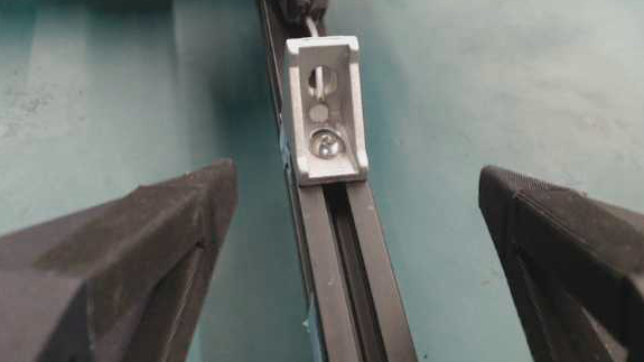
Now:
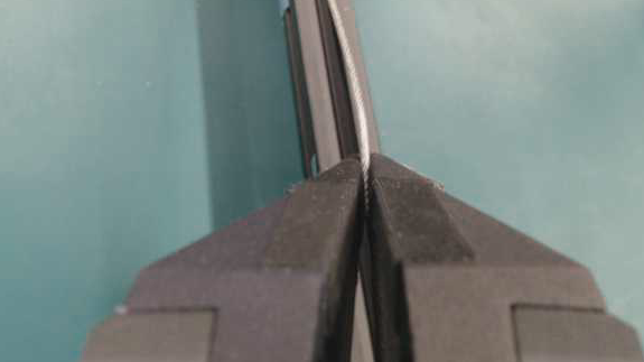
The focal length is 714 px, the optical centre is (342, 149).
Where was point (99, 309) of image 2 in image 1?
out of view
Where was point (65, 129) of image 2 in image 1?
out of view
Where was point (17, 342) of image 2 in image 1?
out of view
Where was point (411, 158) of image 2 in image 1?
out of view
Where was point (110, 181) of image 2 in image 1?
out of view
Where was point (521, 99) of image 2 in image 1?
out of view
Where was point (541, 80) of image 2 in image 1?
out of view
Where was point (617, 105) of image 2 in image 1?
out of view
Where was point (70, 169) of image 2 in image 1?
out of view
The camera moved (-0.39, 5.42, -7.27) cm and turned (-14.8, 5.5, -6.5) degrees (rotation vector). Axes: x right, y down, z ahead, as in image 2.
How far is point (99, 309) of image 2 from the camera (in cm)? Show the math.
In image 1: out of view, so can't triangulate
Depth ≈ 20.4 cm
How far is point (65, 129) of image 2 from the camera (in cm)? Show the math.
In image 1: out of view, so can't triangulate
Depth ≈ 22.9 cm
